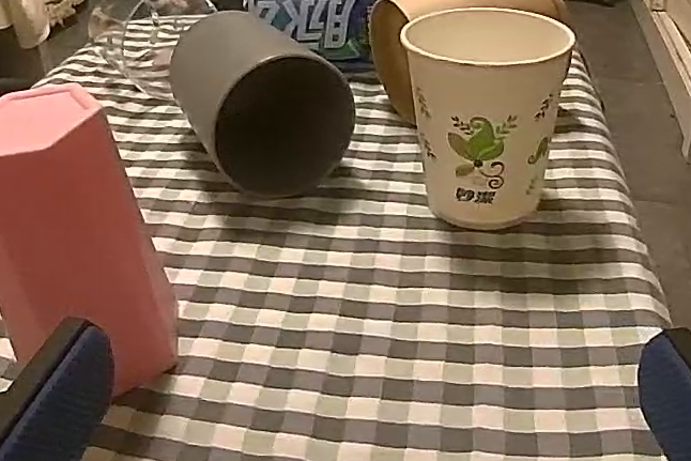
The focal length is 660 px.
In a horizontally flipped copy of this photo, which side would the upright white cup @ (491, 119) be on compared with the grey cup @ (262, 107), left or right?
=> Left.
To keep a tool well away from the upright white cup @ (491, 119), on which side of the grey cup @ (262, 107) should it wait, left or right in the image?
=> Left.
